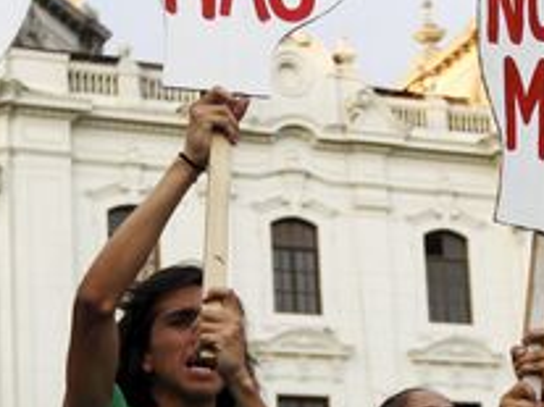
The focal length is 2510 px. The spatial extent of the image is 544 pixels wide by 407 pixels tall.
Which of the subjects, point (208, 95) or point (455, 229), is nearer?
point (208, 95)

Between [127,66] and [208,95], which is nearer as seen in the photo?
[208,95]

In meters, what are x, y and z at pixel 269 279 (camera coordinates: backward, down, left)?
(-34.53, 1.05, 0.04)

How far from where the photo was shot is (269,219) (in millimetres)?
34692

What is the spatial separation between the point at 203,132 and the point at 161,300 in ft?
1.19

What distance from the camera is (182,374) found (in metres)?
5.10

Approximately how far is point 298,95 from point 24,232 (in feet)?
15.6

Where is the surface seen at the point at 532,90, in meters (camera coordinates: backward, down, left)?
(-6.14, -0.28, -0.64)

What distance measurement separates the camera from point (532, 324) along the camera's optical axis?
5.74 m

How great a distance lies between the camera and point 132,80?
34571 mm

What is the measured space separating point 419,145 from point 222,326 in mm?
30965

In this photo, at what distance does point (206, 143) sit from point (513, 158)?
1.13 metres

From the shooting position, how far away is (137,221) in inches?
199

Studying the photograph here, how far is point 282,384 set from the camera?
34185 mm

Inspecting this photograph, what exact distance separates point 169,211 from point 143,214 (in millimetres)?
62

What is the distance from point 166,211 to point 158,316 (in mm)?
270

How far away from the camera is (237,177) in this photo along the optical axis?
34.8m

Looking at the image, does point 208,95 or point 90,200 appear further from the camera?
point 90,200

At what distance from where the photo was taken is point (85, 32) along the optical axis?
3946 centimetres

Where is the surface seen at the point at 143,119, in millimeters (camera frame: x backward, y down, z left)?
(-34160, -1144, 1752)

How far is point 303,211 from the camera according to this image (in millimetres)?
34841
